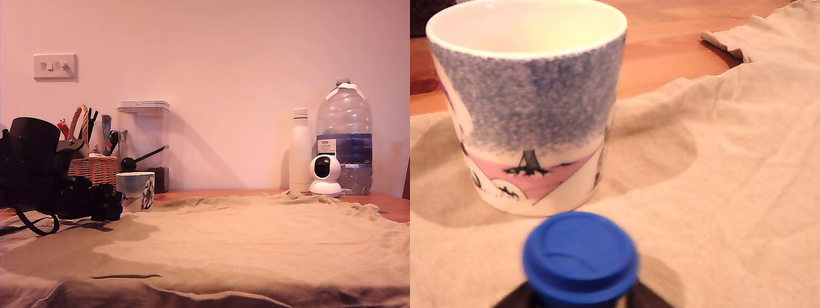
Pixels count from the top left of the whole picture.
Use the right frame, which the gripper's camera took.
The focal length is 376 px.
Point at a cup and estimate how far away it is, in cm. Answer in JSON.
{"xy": [529, 108], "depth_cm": 13.9}
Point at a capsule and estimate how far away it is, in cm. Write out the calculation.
Pixel: (581, 265)
Edges: (538, 296), (639, 255)
Size in the image = sqrt((639 - 538)**2 + (296 - 255)**2) = 109 px
True size ~ 3.1 cm
Depth = focal length * true size / size in the image = 376 * 3.1 / 109 = 10.7 cm
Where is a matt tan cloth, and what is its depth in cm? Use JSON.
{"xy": [729, 209], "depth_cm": 18.4}
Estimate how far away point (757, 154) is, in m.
0.22
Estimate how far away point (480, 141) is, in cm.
15.7
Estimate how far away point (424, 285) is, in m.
0.15
